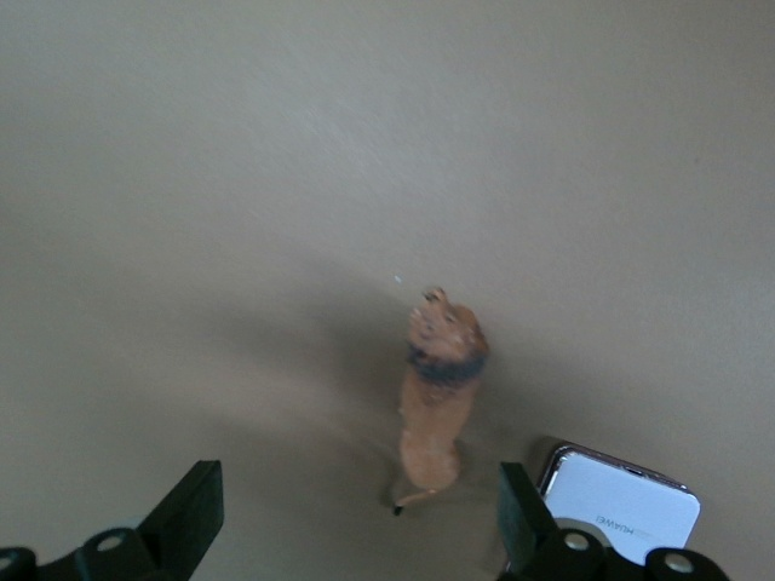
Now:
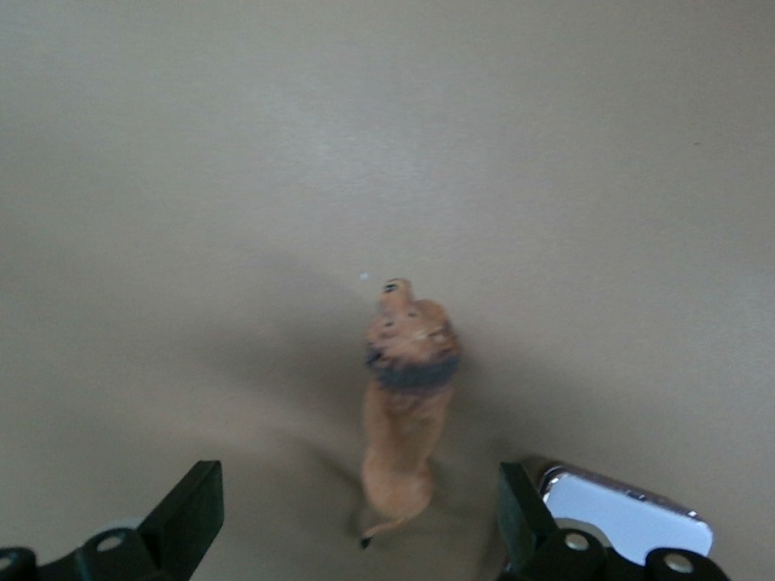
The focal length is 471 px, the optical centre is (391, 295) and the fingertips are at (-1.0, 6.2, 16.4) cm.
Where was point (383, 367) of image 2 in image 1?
[423, 363]
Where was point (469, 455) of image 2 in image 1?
[488, 435]
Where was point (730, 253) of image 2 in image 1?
[724, 259]
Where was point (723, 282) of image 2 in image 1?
[716, 285]
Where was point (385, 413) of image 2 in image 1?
[422, 401]
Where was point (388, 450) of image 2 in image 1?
[424, 432]
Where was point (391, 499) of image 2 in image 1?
[426, 473]
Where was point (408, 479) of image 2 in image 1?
[441, 457]
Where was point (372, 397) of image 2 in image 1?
[410, 387]
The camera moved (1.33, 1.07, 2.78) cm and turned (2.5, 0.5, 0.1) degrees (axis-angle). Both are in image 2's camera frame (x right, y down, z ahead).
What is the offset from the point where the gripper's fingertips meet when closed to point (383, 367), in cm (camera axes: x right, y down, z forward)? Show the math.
Same point in image 1: (423, 363)
Lens distortion: small
Corrected for the turn = (423, 363) rotated by (-2.5, -0.5, -0.1) degrees = (419, 384)
Parallax in x = 419 - 383 = 36 px
Pixels from centre = 419 - 391 = 28 px
Depth = (focal length * move right - pixels from centre * move ahead) / parallax = (471 * 1.33 - 28 * 2.78) / 36 = (626.43 - 77.84) / 36 = 548.59 / 36 = 15.2 cm
Right of the camera = (x - centre x) * depth / focal length = (383 - 391) * 15.2 / 471 = -0.3 cm
Down from the camera = (y - centre y) * depth / focal length = (367 - 295) * 15.2 / 471 = 2.3 cm
From the fingertips = (right, down, depth) - fingertips = (-0.3, 2.3, 15.2) - (-1.0, 6.2, 16.4) = (0.7, -3.9, -1.2) cm
Would the fingertips close on that exact spot? no
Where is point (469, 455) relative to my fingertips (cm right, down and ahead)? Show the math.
Same point in image 1: (488, 435)
Lens distortion: small
Corrected for the turn = (488, 435) rotated by (-2.5, -0.5, -0.1) degrees = (485, 457)
Parallax in x = 485 - 469 = 16 px
Pixels from centre = 485 - 391 = 94 px
Depth = (focal length * move right - pixels from centre * move ahead) / parallax = (471 * 1.33 - 94 * 2.78) / 16 = (626.43 - 261.32) / 16 = 365.11 / 16 = 22.8 cm
Right of the camera = (x - centre x) * depth / focal length = (469 - 391) * 22.8 / 471 = 3.8 cm
Down from the camera = (y - centre y) * depth / focal length = (455 - 295) * 22.8 / 471 = 7.7 cm
From the fingertips = (right, down, depth) - fingertips = (3.8, 7.7, 22.8) - (-1.0, 6.2, 16.4) = (4.8, 1.5, 6.4) cm
Would the fingertips close on that exact spot? no
